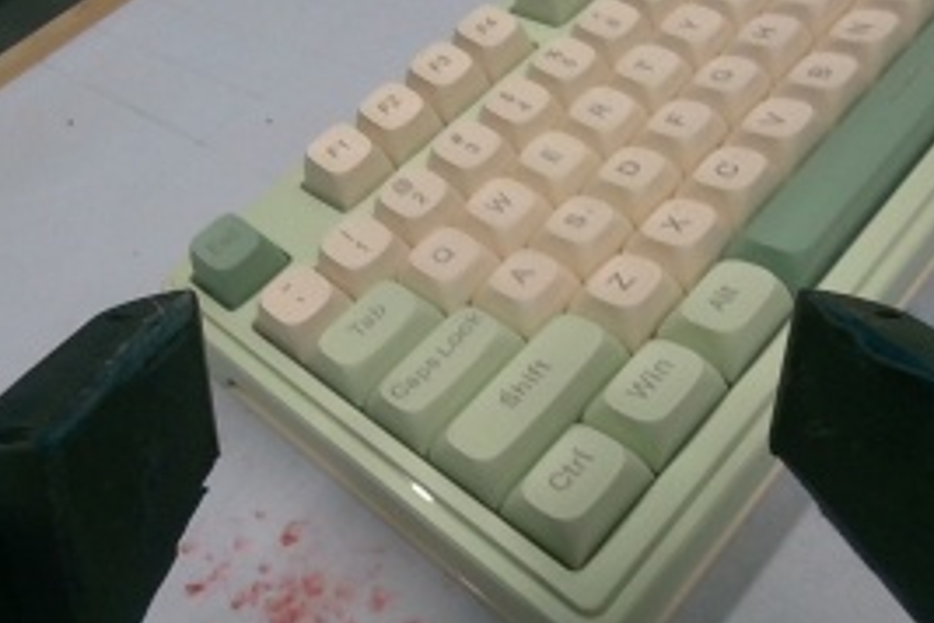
How wide is the Ctrl key near <585, 481>, for grasping purposes?
=> 0.9 inches
The Ctrl key near <585, 481> and the green space bar near <834, 194>: which of them is farther from the lens?
1. the Ctrl key
2. the green space bar
=> 2
Distance between the keyboard near <680, 141> and the green space bar near <834, 194> please
1. 1.4 inches
2. 0.9 inches
=> 1
How far does the keyboard near <680, 141> lie from the point of view of this shot?
1. 6.8 inches
2. 12.8 inches
3. 1.9 inches
4. 3.6 inches
=> 1
